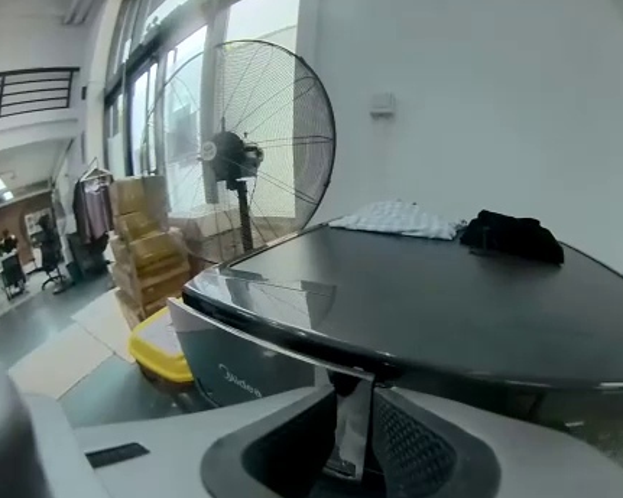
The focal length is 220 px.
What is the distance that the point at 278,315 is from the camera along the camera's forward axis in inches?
5.65

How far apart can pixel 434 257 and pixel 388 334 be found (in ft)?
0.553

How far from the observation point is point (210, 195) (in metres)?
0.827

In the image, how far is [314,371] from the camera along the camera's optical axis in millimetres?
111

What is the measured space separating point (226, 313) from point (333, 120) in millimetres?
642

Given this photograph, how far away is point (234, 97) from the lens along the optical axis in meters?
0.692

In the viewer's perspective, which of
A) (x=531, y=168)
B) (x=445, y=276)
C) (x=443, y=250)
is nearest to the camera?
(x=445, y=276)

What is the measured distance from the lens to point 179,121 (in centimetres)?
74.2

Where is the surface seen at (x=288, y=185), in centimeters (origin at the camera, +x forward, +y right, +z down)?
(74.7, -8.1, -21.6)

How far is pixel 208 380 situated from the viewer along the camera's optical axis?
164mm

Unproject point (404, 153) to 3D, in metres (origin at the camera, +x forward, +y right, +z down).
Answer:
(0.751, 0.335, -0.371)

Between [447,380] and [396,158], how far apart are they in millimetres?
841

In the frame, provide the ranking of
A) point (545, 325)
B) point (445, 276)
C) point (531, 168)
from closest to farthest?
point (545, 325), point (445, 276), point (531, 168)

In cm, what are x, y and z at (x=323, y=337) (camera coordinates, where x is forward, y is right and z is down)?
(13.4, 0.6, 5.7)

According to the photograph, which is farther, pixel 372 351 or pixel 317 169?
pixel 317 169

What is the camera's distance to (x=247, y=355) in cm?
13.7

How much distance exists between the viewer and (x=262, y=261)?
0.881 ft

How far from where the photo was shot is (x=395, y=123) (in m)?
0.736

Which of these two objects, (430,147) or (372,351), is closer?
(372,351)

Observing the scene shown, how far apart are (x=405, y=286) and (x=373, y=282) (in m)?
0.030

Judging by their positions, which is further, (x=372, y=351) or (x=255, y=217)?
(x=255, y=217)

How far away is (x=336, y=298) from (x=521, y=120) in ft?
3.035

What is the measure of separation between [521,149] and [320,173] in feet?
2.355
